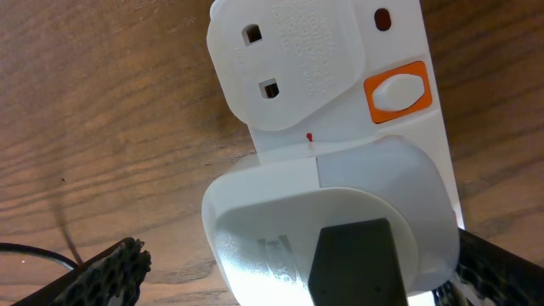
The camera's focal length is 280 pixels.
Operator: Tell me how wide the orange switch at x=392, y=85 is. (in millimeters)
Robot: Looks like 21 mm.
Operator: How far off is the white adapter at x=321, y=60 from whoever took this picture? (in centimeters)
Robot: Roughly 8.8 cm from the viewpoint.
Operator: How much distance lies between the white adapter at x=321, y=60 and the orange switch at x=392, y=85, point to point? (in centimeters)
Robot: Around 2.4 cm, point to point.
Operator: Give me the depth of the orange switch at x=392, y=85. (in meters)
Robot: 0.089 m from the camera.
